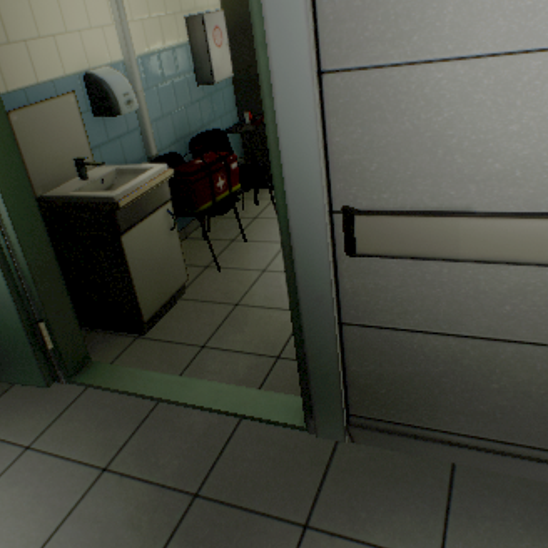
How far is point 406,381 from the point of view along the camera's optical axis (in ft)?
7.31

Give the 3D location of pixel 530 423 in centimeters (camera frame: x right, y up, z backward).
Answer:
(97, -57, -211)

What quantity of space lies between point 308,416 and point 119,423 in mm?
1010

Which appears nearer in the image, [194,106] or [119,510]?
[119,510]

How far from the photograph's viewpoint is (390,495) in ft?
7.26

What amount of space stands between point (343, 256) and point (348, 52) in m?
0.73

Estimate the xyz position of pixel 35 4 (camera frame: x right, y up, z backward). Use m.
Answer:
(-1.45, 1.64, -3.14)

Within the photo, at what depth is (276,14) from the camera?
5.52 feet

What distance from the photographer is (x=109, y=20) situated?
375 cm

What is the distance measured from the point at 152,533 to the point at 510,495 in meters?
1.43

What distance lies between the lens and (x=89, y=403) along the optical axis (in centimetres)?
295

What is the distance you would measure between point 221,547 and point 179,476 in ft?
1.39

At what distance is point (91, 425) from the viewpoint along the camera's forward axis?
279 centimetres

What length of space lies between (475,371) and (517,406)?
206mm

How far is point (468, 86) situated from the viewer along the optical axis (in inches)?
63.9

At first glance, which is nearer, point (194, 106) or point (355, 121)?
point (355, 121)

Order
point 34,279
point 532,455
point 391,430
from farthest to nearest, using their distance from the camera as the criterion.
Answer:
point 34,279, point 391,430, point 532,455

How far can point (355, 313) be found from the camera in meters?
2.16

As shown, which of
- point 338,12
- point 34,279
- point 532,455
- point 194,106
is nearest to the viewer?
point 338,12

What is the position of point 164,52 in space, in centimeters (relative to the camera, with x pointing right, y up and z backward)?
(-92, 185, -440)

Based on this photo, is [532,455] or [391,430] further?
[391,430]

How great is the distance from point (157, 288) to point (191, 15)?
8.47 feet

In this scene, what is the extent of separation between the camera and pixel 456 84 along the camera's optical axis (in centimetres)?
163
